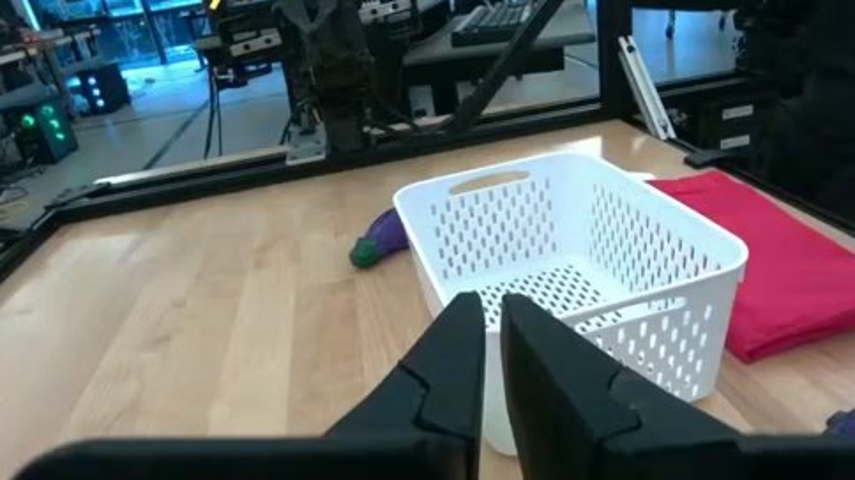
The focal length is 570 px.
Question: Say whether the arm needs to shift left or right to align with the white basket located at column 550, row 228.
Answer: The side of the gripper that the white basket located at column 550, row 228 is on is the right.

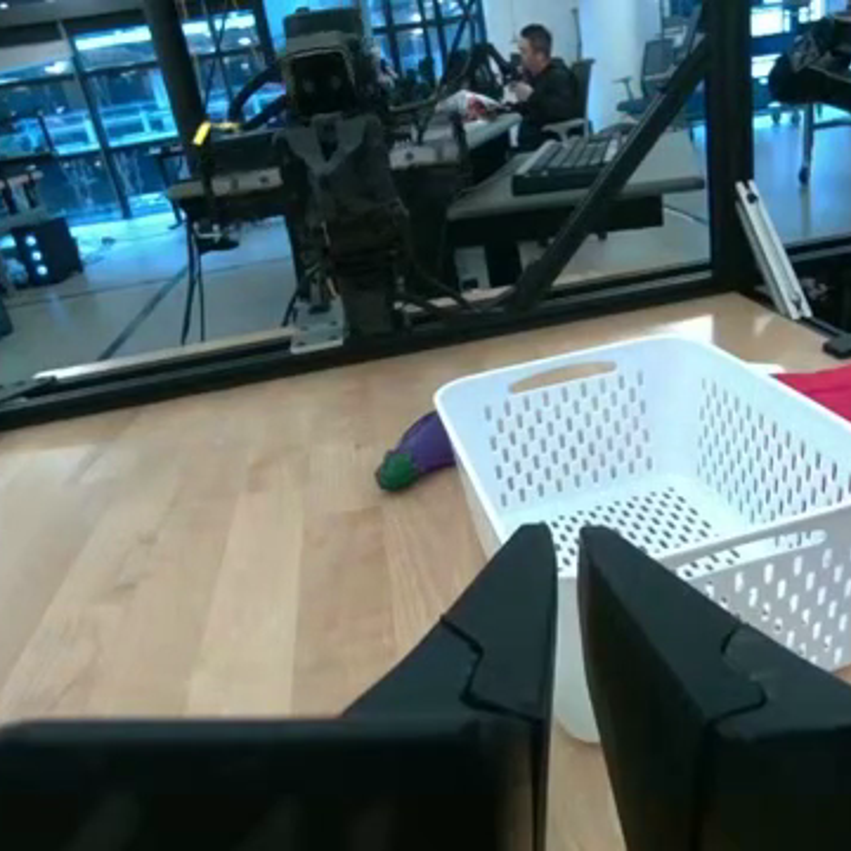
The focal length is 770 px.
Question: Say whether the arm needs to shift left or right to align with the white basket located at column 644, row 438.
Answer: The side of the gripper that the white basket located at column 644, row 438 is on is the right.

